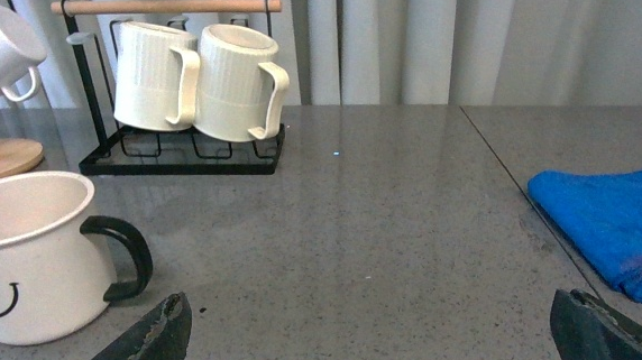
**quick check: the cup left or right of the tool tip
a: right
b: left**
b

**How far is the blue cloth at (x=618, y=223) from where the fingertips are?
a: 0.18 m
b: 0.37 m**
b

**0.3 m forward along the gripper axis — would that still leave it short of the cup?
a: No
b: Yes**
a

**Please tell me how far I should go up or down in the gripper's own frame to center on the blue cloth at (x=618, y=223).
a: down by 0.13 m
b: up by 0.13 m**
a

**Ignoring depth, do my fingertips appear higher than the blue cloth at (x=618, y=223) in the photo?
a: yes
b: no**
b

